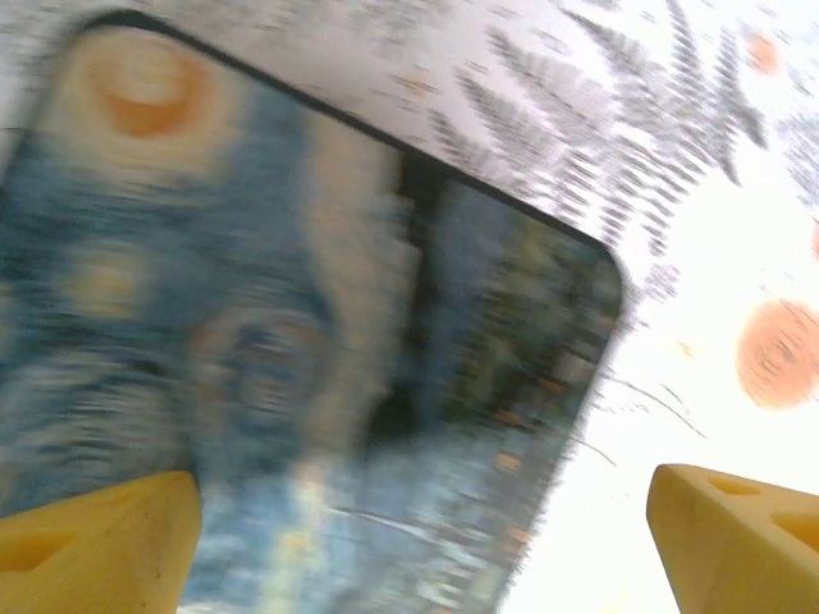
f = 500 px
- Are the gripper and the blurred box at (x=283, y=333) aligned to within 4.7 cm?
- Yes
- How far ahead of your fingertips is the blurred box at (x=283, y=333), counting only the way the gripper faces (cm)?
- About 1.8 cm along the axis.
